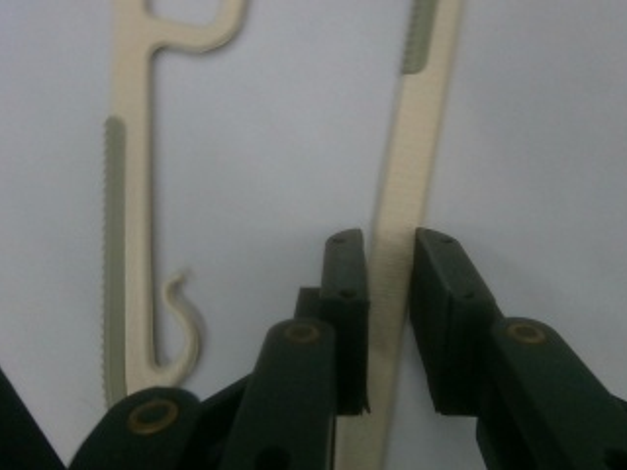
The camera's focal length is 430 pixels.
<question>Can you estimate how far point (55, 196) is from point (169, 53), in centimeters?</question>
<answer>Best guess: 5.0 centimeters.</answer>
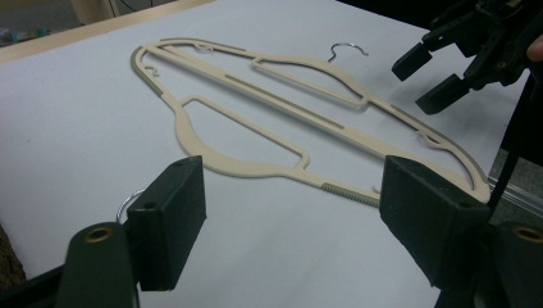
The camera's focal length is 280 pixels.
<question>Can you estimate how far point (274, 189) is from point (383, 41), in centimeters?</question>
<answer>Best guess: 35.1 centimeters.</answer>
